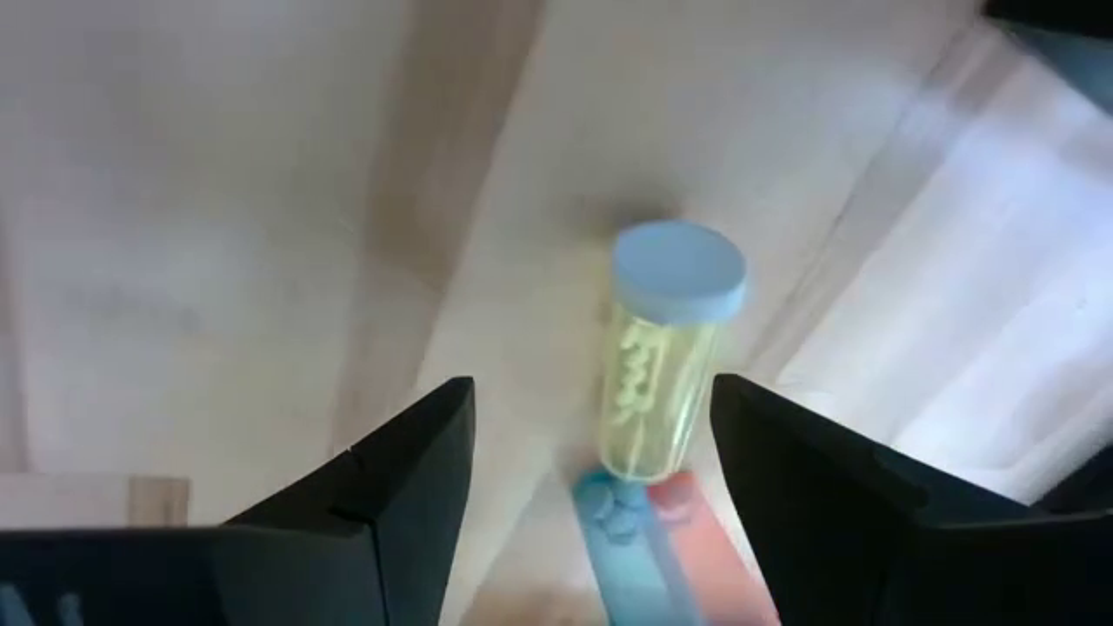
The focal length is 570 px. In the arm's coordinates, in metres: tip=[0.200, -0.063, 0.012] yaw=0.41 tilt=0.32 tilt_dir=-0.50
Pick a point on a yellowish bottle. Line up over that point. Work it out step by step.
Yellowish bottle: pixel (679, 263)
Where the gripper would land: (577, 323)
Error right in the image: about 0.015 m
Error up in the image: about 0.023 m
Image right, in the arm's axes = (cos(yaw), sin(yaw)) = (cos(0.41), sin(0.41)) = (0.917, 0.399)
Image up, in the arm's axes = (-sin(yaw), cos(yaw)) = (-0.399, 0.917)
Move = error right * image right + error up * image up = 0.015 * (0.917, 0.399) + 0.023 * (-0.399, 0.917) = (0.005, 0.027) m
Target = tip + move = (0.200, -0.063) + (0.005, 0.027) = (0.205, -0.036) m
Distance to move = sqrt(0.005^2 + 0.027^2) = 0.027 m
Already lined up (within 0.02 m)? 0.027 >= 0.02, so no
